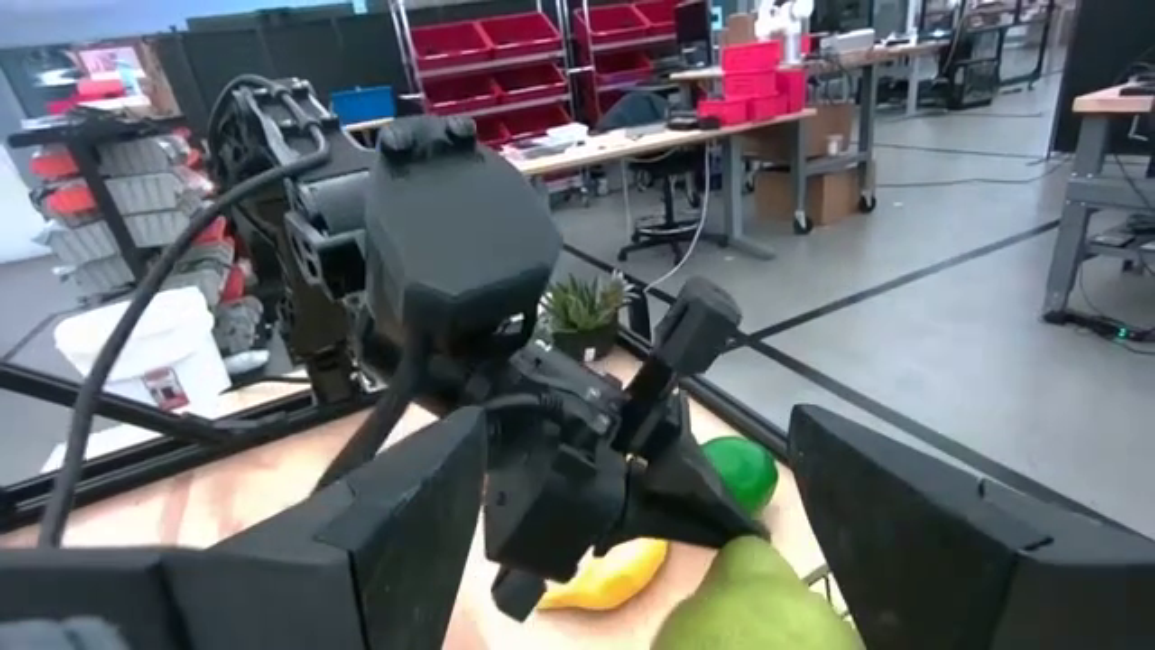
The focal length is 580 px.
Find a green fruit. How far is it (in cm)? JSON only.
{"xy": [740, 459], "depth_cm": 46.5}
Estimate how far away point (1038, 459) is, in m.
1.64
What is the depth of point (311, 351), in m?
0.68
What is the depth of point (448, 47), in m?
4.08
